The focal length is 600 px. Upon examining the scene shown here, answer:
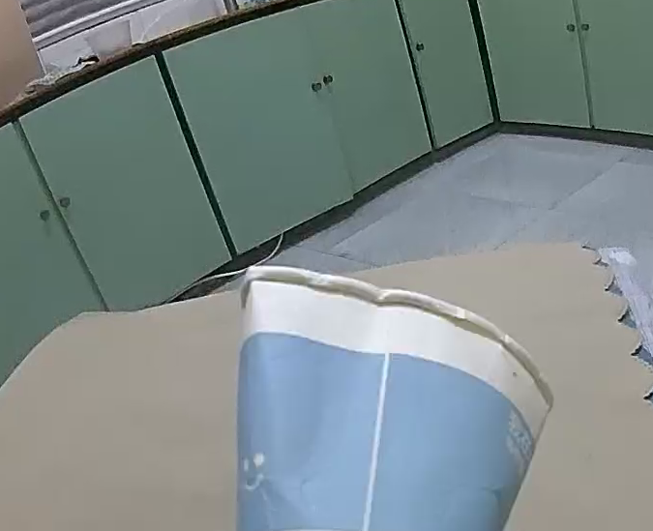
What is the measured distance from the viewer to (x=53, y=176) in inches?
57.68

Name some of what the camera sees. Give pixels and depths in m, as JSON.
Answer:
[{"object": "paper cup", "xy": [382, 470], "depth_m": 0.098}]

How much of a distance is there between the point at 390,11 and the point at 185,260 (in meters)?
1.152

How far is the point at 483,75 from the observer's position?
2.398m

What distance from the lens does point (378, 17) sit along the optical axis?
2003 millimetres

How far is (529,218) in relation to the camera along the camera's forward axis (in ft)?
5.518

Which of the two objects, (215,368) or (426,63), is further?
(426,63)

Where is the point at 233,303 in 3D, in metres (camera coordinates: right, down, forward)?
(-0.079, 0.031, 0.505)

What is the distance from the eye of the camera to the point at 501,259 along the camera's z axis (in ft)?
1.428

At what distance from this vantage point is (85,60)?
157.5 cm

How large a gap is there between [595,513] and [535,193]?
1.742 m

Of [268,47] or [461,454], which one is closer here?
[461,454]

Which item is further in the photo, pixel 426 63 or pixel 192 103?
pixel 426 63

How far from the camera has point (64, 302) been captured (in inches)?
60.54

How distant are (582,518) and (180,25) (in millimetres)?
2060

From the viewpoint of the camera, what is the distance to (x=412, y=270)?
459 mm

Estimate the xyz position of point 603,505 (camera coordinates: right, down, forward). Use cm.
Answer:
(12.1, 10.0, 22.2)

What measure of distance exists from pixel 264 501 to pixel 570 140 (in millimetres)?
2406
